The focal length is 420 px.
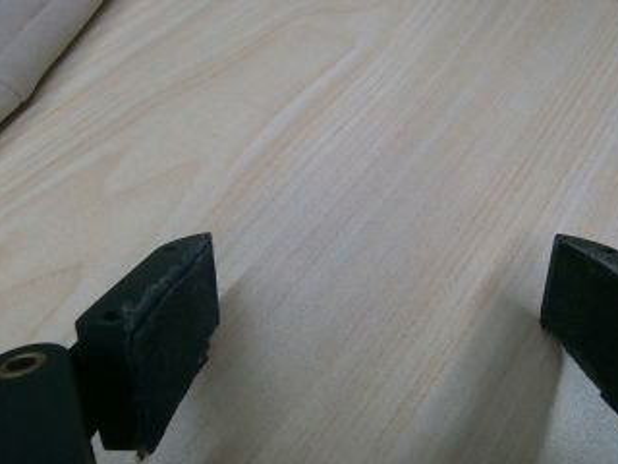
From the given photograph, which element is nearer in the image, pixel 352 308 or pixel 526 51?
pixel 352 308

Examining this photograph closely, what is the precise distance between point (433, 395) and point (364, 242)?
0.042 metres

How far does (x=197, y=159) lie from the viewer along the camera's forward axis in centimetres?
13.1

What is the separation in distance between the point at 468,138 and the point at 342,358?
78mm

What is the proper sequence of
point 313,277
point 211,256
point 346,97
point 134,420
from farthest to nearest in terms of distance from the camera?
point 346,97 > point 313,277 > point 211,256 > point 134,420

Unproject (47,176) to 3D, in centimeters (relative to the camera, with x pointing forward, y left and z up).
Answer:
(13.1, 7.8, 1.6)

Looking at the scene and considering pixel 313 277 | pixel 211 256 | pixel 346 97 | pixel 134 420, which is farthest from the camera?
pixel 346 97

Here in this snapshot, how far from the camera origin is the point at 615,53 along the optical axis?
0.142 m

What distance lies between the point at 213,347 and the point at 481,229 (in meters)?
0.077

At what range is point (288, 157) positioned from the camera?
0.129 meters

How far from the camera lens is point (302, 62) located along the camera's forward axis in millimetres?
148

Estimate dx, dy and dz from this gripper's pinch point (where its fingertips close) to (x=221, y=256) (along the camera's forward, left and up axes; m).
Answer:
(0.003, 0.043, 0.001)

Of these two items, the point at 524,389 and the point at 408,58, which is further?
the point at 408,58

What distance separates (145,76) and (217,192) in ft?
0.186

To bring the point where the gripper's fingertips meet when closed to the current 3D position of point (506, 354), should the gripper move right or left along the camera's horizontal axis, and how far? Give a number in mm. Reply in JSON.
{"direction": "right", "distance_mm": 29}

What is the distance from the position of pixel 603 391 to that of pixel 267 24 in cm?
15.5

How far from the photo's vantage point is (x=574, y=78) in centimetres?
13.7

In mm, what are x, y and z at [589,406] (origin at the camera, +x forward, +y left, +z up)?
(91, -65, -40)

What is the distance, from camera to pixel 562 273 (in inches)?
3.18

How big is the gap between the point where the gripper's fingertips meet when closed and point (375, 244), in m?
0.004

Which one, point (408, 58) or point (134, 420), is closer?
point (134, 420)

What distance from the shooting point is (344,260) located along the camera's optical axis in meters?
0.112

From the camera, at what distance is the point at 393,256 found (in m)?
0.111

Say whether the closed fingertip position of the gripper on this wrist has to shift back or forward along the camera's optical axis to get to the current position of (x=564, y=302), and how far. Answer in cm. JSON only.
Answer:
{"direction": "back", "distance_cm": 3.2}

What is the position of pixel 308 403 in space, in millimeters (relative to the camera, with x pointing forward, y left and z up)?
(96, 0, -39)

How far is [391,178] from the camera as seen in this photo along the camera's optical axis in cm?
12.3

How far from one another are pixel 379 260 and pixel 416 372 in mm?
30
